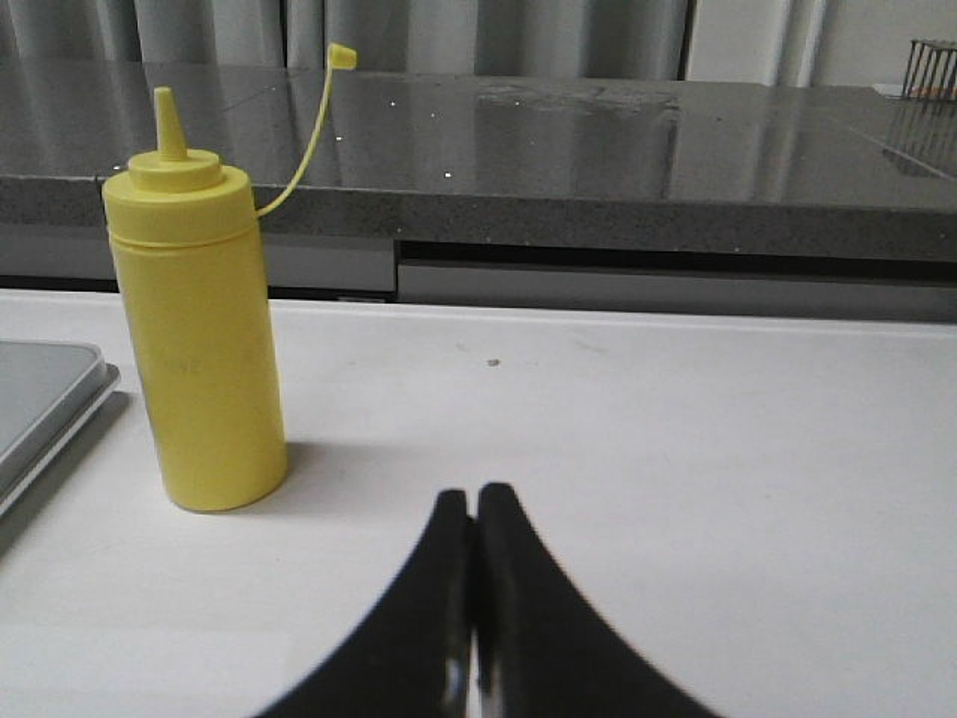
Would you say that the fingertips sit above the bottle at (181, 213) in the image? no
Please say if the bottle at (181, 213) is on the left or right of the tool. left
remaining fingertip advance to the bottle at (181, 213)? approximately 0.202 m
